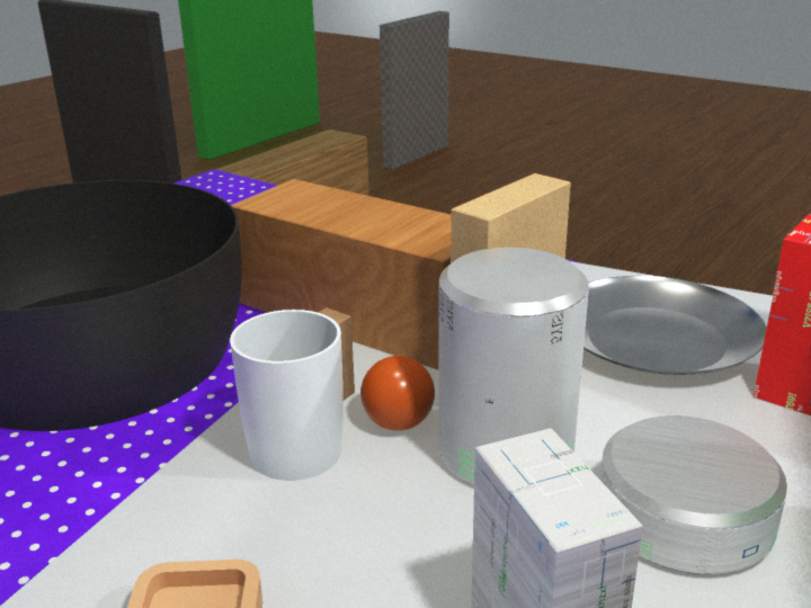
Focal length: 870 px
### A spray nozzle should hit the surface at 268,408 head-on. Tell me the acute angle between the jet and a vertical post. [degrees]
about 89°

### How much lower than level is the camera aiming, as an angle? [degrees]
about 27°

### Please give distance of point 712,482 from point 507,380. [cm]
about 10.5 centimetres

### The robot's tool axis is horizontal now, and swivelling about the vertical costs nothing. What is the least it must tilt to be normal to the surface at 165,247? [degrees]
about 12°

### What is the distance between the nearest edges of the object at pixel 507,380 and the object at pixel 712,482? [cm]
about 2.0 centimetres

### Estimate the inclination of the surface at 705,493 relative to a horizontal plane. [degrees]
about 0°

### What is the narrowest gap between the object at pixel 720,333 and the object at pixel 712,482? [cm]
about 6.8 centimetres

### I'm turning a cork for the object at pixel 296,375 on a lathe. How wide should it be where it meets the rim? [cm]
about 5.4 centimetres

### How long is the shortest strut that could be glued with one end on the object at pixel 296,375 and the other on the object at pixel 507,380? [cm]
about 5.1 centimetres

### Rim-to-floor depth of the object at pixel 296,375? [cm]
about 6.9 centimetres

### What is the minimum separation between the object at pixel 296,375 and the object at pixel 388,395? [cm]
about 1.4 centimetres

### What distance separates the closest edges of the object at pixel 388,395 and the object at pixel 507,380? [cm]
about 0.8 centimetres

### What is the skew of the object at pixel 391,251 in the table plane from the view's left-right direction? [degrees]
about 35°

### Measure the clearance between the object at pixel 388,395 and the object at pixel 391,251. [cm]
about 4.2 centimetres

